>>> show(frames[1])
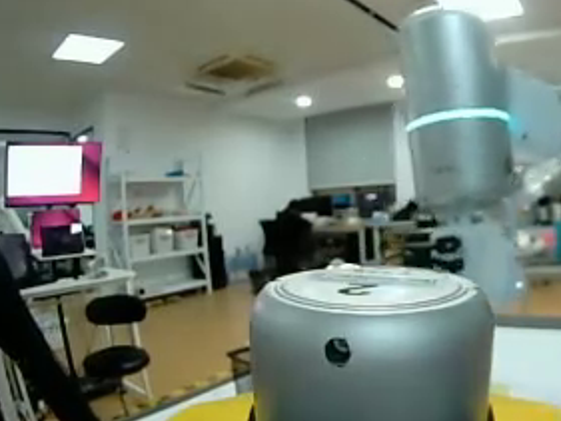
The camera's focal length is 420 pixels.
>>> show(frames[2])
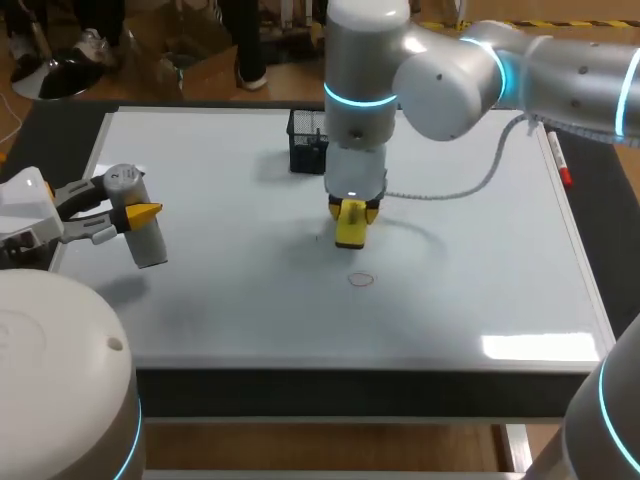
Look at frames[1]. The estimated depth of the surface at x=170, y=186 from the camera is 17.5 feet.
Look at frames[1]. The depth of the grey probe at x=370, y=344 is 0.2 feet.
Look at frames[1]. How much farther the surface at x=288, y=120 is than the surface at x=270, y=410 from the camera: 20.9 feet.
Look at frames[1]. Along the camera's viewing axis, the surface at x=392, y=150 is 18.0 feet out.
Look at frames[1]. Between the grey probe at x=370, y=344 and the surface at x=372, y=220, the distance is 18.5 feet.
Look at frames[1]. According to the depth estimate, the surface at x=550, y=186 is 5.0 feet from the camera.
